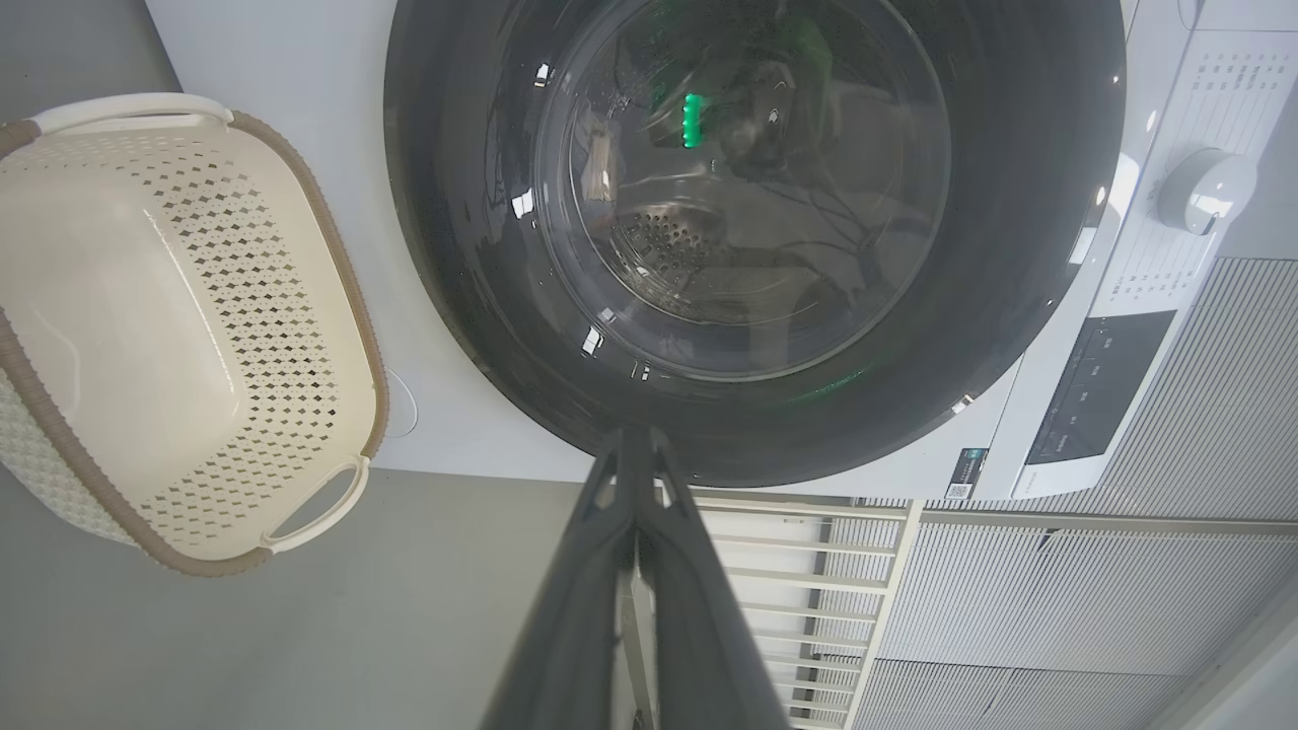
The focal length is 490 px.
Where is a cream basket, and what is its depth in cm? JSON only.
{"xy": [196, 396], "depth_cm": 41.1}
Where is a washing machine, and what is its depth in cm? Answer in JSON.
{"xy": [808, 231], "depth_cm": 35.0}
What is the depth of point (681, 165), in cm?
35.8
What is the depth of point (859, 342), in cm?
37.2
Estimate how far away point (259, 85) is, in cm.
35.8
